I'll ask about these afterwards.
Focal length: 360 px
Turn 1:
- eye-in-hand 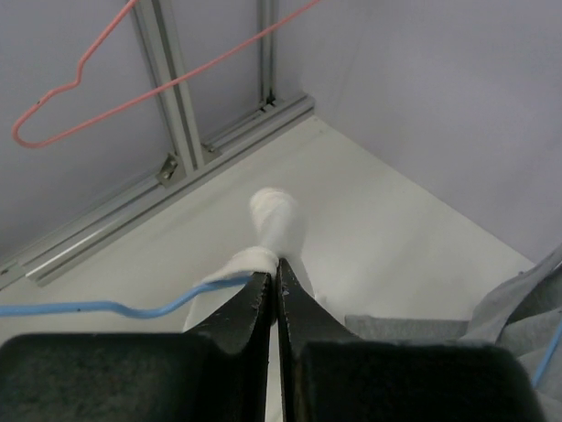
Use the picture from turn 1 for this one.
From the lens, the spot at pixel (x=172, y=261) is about 570 millimetres away.
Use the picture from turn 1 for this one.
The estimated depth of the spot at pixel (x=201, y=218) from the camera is 621 millimetres.
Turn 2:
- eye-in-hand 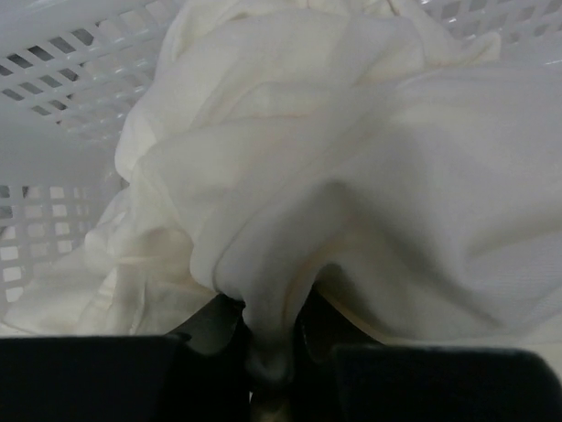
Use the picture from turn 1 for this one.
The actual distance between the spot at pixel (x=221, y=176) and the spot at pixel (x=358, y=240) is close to 277 millimetres.
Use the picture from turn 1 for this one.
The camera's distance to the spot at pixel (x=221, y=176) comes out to 677 millimetres.
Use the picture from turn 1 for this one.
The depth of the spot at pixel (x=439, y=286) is 561 millimetres.
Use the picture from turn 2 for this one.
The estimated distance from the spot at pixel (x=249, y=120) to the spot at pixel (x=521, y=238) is 91 millimetres.
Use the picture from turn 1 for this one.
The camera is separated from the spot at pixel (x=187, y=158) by 595 millimetres.
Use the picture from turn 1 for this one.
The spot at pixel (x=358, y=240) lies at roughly 606 millimetres from the camera.
